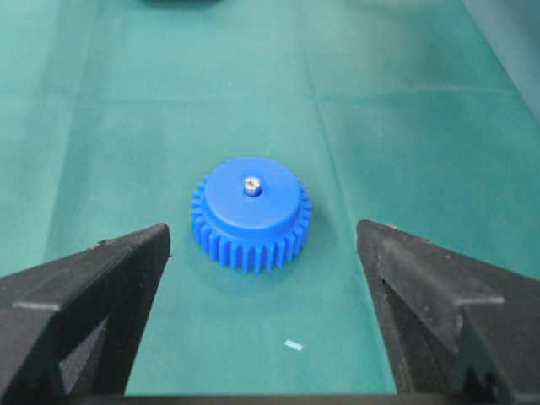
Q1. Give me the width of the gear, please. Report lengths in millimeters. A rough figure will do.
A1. 90 millimetres

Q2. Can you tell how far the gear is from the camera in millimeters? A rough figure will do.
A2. 396 millimetres

